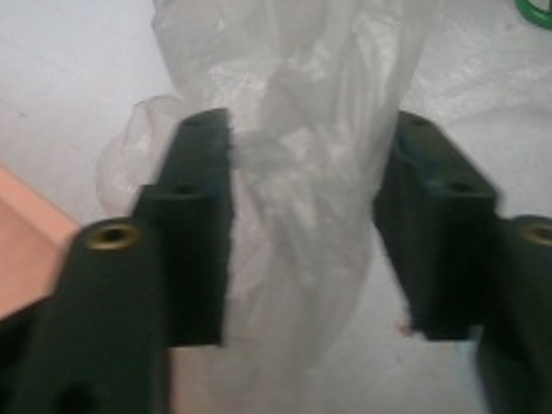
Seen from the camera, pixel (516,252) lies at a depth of 0.069m.
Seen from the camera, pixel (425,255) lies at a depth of 0.081m.
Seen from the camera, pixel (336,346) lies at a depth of 0.157m.
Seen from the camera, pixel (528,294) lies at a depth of 0.062m.
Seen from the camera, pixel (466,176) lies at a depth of 0.081m.
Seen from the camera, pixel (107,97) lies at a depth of 0.244m.
